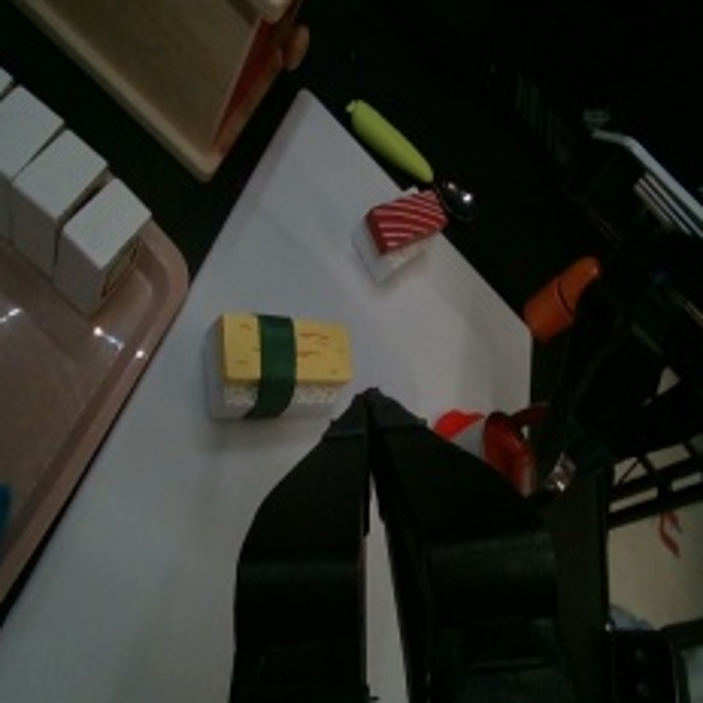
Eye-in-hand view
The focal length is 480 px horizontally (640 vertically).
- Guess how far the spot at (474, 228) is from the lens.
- It's 447 mm away.
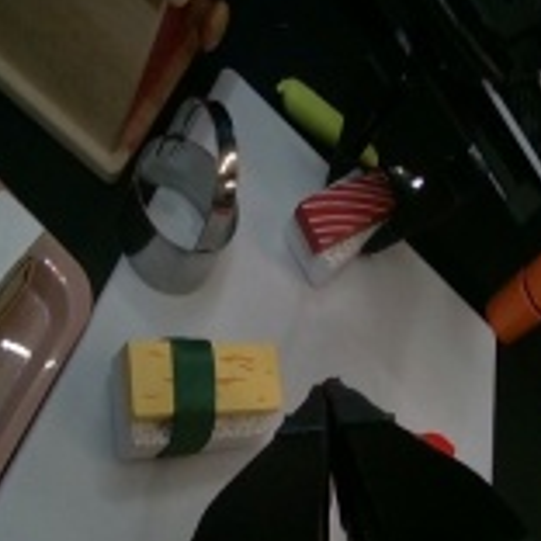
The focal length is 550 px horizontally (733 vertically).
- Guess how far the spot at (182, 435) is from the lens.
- It's 242 mm away.
